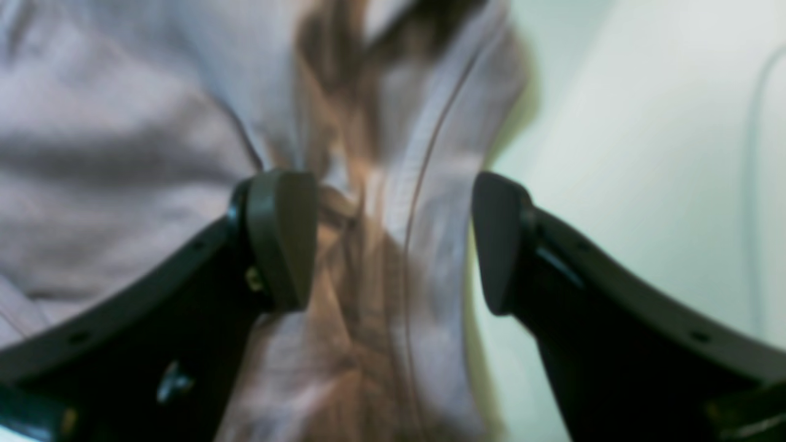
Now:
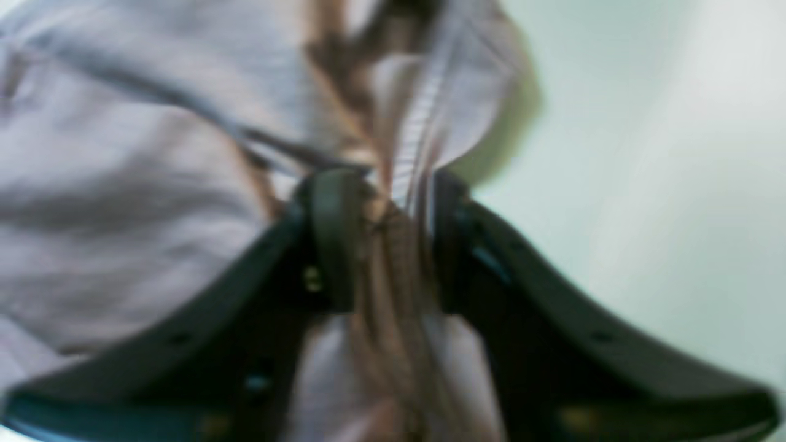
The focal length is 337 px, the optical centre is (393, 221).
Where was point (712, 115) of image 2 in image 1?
[644, 19]
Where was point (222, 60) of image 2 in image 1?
out of view
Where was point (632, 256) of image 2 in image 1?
[580, 139]
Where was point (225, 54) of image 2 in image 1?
out of view
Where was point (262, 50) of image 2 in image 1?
out of view
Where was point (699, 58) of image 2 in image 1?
out of view
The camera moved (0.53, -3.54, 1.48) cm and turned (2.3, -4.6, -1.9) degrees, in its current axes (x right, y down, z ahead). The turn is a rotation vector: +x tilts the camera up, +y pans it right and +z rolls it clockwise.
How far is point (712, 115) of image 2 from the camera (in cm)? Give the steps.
In image 1: (644, 19)
Lens distortion: small
Without the rotation = (644, 19) rotated by (-2.3, 4.6, 1.9) degrees = (689, 33)
Parallax in y = 33 − 115 = -82 px
Pixels from centre = 33 − 221 = -188 px
Depth = (focal length × move down − pixels from centre × move ahead) ÷ parallax = (337 × (-3.54) − (-188) × 1.48) ÷ (-82) = (-1192.98 − (-278.24)) ÷ (-82) = -914.74 ÷ (-82) = 11.2 cm
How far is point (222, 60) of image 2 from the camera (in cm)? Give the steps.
In image 1: out of view, so can't triangulate
Estimated depth ≈ 10.8 cm
